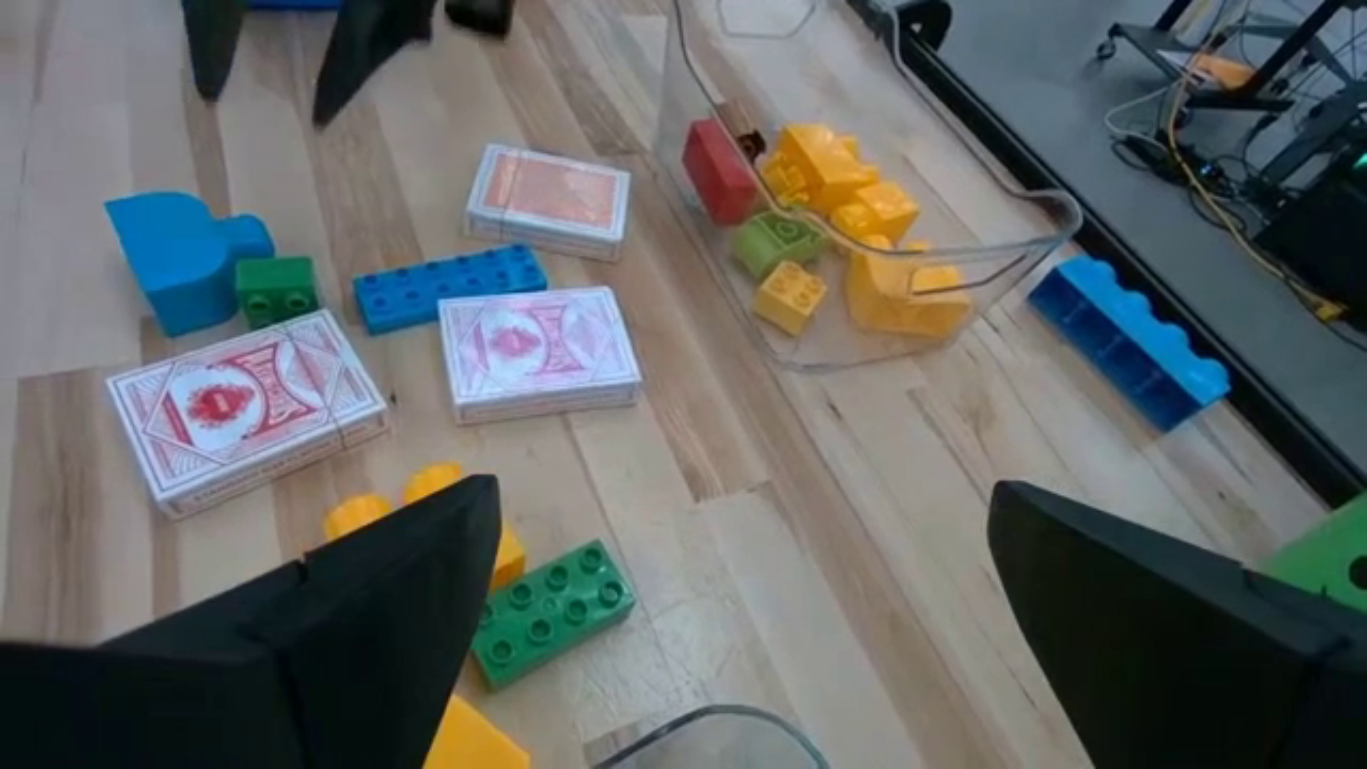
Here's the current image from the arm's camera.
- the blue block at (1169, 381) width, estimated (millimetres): 51
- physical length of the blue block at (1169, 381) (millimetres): 124
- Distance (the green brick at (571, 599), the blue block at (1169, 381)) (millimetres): 397
